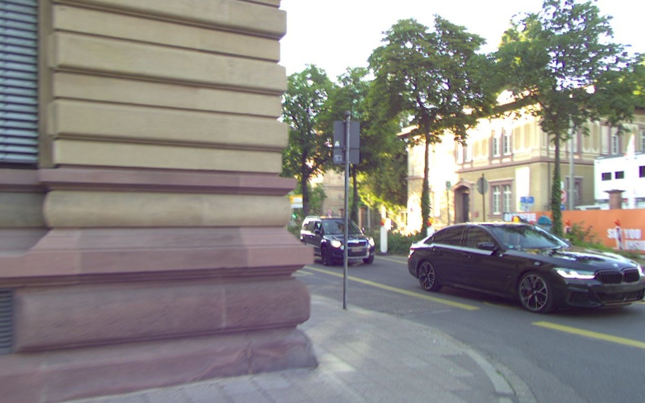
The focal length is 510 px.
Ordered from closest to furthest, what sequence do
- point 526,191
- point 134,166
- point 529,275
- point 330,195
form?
point 134,166
point 529,275
point 526,191
point 330,195

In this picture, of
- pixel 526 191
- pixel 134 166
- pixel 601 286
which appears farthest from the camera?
pixel 526 191

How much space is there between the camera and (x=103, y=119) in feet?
13.9

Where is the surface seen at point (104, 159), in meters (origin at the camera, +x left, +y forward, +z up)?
(1.87, 4.27, 0.35)

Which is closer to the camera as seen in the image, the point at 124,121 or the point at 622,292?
the point at 124,121

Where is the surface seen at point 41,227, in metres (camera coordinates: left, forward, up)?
(2.45, 4.27, -0.21)

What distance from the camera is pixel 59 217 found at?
402cm

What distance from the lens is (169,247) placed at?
4256 mm

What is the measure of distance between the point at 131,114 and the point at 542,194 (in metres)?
37.8

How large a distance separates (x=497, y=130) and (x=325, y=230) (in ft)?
94.7

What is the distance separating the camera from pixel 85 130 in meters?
4.17

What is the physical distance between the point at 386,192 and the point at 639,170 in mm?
25276

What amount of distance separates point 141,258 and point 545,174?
3812 cm

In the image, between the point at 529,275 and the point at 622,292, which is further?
the point at 529,275

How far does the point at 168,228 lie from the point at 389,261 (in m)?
14.4

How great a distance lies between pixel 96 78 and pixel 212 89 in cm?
103

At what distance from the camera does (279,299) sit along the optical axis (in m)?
8.36

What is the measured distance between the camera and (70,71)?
4.15m

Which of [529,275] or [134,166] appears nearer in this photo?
[134,166]

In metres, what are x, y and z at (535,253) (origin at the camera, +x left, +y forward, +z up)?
(-3.51, 8.68, -0.84)

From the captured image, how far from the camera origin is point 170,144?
454 cm

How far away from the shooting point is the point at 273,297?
8.69 meters

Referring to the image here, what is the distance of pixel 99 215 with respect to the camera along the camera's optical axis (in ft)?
13.7
